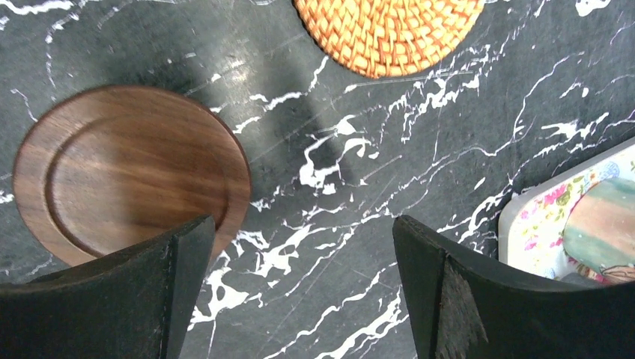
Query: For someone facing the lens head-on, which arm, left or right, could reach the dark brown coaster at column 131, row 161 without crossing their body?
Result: Right.
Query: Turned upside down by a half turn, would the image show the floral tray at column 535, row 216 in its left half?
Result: Yes.
